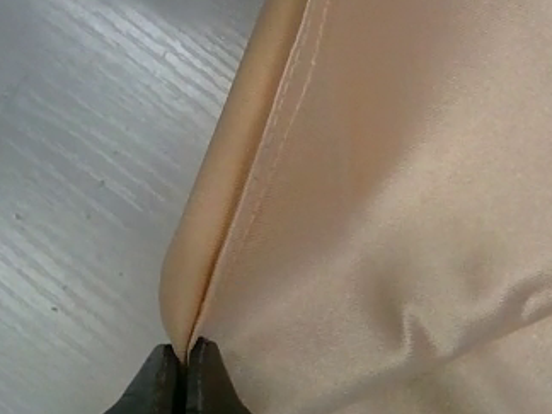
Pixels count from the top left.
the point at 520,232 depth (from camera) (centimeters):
17
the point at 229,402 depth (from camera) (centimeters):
10
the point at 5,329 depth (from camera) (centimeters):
17
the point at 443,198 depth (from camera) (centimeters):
17
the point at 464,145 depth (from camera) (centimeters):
17
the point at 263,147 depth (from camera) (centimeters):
16
